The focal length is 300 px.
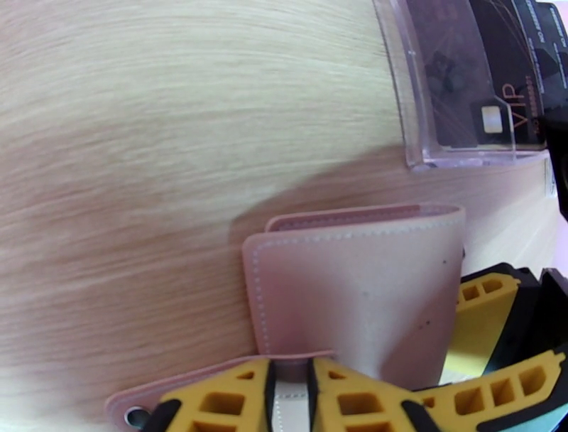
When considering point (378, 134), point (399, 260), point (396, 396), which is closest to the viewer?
point (396, 396)

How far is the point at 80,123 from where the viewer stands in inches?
2.37

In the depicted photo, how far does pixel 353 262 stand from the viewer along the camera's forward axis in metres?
0.083

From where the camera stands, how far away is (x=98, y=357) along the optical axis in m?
0.069

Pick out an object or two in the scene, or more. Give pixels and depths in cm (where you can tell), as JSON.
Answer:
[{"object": "clear rack", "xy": [411, 106]}, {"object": "tan-pink card holder", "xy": [355, 298], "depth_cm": 8.5}]

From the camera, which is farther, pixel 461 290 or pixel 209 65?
pixel 461 290

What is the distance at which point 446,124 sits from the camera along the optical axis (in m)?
0.110

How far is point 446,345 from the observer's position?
0.310ft

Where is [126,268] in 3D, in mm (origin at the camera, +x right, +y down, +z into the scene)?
(-43, 13, 72)

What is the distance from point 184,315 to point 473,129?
13.0cm

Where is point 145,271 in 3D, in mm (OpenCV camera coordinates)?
(-38, 13, 75)

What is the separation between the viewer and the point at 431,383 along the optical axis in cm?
9.8

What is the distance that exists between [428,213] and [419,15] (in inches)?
3.52

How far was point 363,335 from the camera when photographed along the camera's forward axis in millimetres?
88

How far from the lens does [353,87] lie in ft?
0.328

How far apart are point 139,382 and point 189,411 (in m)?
0.031

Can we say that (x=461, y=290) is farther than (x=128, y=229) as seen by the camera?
Yes

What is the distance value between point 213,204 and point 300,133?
0.036 metres
